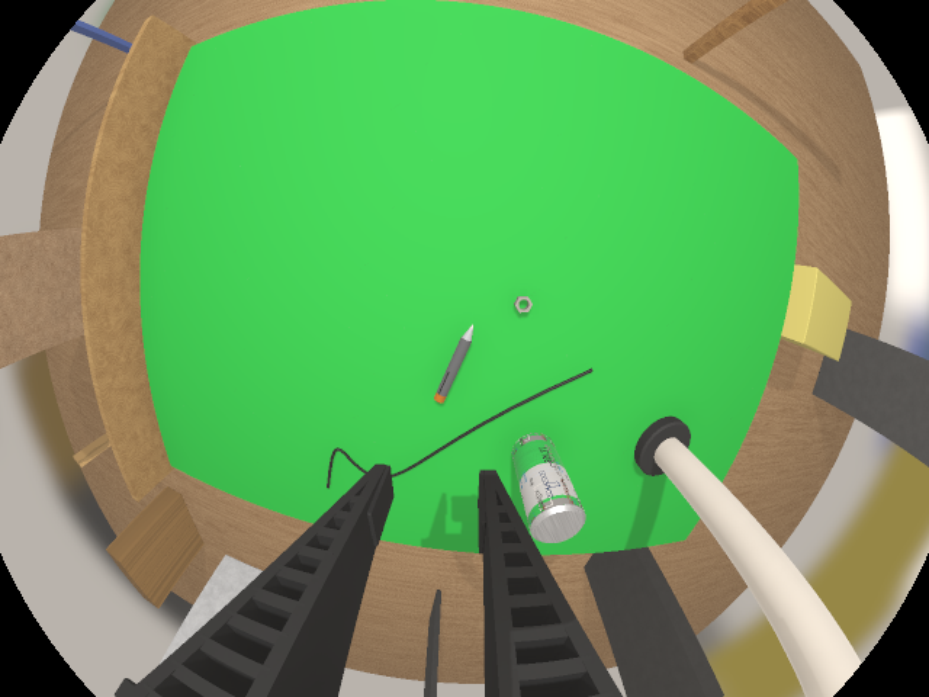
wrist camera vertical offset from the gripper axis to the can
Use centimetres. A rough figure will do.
down: 12 centimetres
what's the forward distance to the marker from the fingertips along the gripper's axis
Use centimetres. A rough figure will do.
approx. 23 centimetres
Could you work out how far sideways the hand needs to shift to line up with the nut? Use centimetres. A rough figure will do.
right: 7 centimetres
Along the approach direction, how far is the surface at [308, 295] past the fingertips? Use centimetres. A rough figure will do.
approx. 24 centimetres
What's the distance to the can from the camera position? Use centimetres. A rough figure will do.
approx. 26 centimetres
